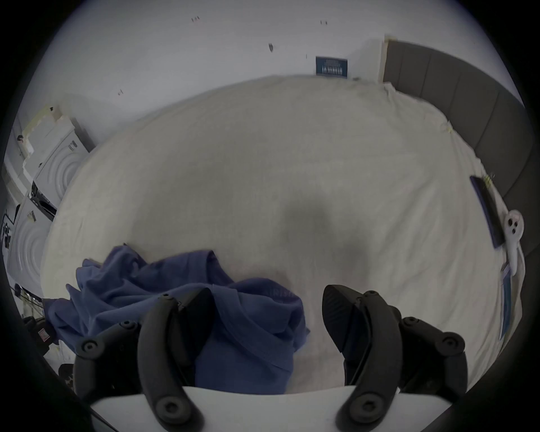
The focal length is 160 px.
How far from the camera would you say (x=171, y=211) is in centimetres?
18.8

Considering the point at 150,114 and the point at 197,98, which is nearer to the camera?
the point at 197,98

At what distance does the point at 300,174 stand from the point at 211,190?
0.115m

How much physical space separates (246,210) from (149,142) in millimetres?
402

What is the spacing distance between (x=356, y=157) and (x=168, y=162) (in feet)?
1.042

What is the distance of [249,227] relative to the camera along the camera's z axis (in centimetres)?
16.3

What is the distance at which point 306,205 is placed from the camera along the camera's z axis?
0.169 meters

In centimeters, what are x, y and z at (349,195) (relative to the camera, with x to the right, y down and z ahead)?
(9.0, -2.3, 16.7)

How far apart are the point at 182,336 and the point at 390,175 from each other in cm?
25.7

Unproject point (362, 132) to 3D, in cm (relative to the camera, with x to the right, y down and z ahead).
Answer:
(16.5, -15.1, 22.9)

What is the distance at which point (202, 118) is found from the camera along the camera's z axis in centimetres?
34.2

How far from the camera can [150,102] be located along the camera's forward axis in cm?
63.8

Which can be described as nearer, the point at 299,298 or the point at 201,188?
the point at 299,298

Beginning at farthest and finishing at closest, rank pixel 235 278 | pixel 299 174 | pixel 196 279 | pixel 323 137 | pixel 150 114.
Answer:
pixel 150 114 → pixel 323 137 → pixel 299 174 → pixel 235 278 → pixel 196 279

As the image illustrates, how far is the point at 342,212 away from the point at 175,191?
0.734 ft

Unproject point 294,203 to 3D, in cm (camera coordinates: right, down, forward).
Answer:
(2.6, -1.4, 17.2)

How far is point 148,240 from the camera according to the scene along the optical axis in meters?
0.169

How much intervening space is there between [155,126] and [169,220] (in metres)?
0.489

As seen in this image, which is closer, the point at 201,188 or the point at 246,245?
the point at 246,245

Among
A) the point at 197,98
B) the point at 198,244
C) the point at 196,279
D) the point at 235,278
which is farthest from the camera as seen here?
the point at 197,98

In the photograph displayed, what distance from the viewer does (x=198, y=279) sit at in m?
0.114

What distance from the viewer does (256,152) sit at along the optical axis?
0.225m

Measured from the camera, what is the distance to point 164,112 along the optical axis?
0.505m
